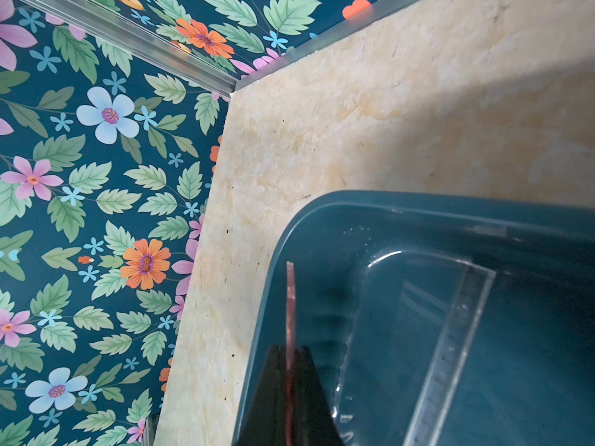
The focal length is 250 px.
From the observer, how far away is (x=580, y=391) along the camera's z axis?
0.299ft

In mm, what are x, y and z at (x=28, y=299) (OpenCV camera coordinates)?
(-469, 124, 420)

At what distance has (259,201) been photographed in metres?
0.303

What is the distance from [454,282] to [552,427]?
0.054 meters

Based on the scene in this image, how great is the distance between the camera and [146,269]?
0.519 meters

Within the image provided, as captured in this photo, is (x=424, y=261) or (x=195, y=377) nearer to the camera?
(x=424, y=261)

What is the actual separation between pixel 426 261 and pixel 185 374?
44.2 centimetres

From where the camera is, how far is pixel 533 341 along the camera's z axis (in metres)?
0.102

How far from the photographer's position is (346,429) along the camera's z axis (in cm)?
16.2

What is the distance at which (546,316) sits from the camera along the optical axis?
10.0 centimetres

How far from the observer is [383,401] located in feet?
0.478

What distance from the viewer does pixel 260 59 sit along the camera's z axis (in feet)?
1.213

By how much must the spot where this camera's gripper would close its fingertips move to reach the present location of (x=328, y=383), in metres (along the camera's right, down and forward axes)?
(0.023, 0.050, 0.073)

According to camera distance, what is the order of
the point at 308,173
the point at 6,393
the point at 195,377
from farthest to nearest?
the point at 6,393, the point at 195,377, the point at 308,173

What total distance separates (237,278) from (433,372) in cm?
23.8

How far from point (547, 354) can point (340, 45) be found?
24.3 centimetres

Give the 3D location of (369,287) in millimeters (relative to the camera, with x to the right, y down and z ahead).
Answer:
(46, 38, 163)

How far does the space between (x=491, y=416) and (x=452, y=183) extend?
0.323ft

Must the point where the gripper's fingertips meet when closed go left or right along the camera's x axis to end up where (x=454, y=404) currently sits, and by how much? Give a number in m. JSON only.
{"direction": "right", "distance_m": 0.075}

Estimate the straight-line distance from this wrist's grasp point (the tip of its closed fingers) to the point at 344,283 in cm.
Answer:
7.7

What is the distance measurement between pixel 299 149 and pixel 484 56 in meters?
0.154

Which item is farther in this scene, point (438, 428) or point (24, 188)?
point (24, 188)

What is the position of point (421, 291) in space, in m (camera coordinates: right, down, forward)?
(0.066, 0.034, 0.138)

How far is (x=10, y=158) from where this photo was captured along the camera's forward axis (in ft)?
1.217

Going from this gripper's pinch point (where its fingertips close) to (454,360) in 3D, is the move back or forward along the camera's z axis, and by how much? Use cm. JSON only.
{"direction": "forward", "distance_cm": 2.5}

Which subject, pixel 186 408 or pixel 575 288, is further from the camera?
pixel 186 408

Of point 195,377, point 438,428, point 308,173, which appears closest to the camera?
point 438,428
